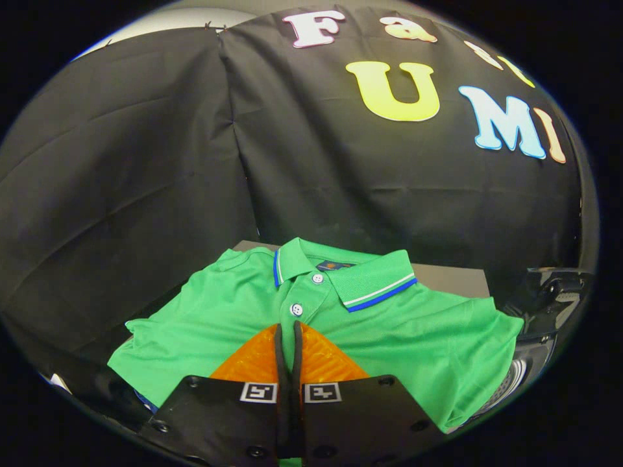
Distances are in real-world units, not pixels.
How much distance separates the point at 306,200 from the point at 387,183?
0.315 m

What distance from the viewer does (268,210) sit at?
825 millimetres

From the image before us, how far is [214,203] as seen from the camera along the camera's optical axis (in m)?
0.660

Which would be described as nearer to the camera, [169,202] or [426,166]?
[169,202]

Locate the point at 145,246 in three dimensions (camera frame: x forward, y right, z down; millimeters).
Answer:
(482, -483, 39)

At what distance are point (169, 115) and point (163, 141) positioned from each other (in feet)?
0.343

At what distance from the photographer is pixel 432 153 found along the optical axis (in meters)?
0.601

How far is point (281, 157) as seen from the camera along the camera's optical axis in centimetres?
72.6

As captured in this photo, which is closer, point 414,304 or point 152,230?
point 414,304

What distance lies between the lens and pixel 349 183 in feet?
2.480

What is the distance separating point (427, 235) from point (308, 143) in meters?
0.592

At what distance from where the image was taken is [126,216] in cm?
41.5

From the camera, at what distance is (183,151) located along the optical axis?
0.519 m

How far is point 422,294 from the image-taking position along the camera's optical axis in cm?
19.2

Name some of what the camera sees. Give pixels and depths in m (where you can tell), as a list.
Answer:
- black cloth wall (132,194): 0.419 m
- neck tag (335,264)
- dark machine (534,344)
- green polo shirt (391,330)

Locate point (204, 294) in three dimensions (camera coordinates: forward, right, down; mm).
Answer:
(224, -129, 84)

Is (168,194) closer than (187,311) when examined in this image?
No

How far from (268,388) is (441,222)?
815mm
